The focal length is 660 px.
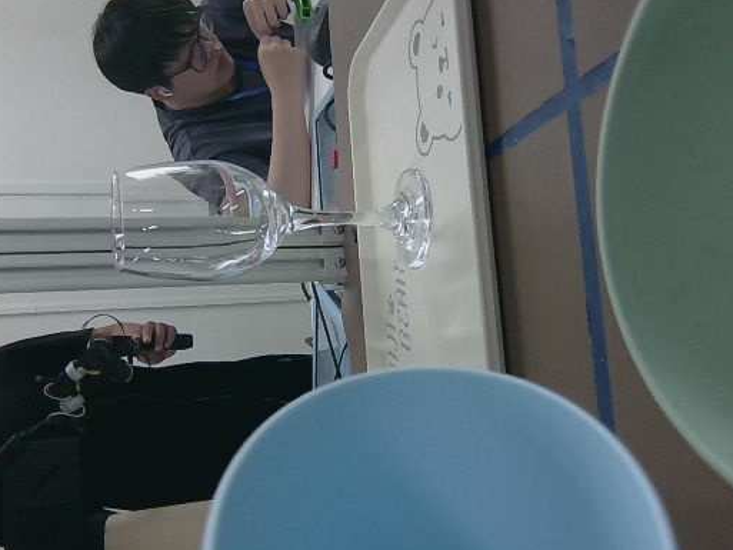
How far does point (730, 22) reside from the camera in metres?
0.16

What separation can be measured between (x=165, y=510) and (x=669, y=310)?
1172 millimetres

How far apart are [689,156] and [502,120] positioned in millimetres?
177

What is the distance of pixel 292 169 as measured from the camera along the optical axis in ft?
4.02

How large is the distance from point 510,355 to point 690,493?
0.420ft

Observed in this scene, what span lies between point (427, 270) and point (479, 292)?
0.10 metres

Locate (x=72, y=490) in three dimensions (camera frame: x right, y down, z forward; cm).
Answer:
(-48.5, 35.6, 110.5)

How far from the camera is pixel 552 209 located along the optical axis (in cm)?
30.2

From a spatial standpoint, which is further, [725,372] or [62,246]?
[62,246]

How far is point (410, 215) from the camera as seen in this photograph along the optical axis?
0.46 m

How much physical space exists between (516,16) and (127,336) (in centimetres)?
114.9

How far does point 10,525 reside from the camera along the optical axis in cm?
107.3

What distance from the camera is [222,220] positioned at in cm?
40.7

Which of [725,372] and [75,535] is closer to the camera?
[725,372]

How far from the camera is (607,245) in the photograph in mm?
176

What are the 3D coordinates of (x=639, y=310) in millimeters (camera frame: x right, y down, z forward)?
(71, 9, 171)

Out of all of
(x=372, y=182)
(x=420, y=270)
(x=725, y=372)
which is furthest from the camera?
(x=372, y=182)

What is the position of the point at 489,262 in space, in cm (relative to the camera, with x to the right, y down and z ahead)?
(6.5, -0.7, 34.8)

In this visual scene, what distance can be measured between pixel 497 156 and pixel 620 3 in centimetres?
11.0

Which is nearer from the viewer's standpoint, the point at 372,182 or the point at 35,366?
the point at 372,182

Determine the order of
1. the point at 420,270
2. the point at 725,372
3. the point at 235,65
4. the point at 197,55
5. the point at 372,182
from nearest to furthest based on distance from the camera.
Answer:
the point at 725,372
the point at 420,270
the point at 372,182
the point at 197,55
the point at 235,65

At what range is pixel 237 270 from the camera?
0.43 m

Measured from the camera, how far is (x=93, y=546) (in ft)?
3.64
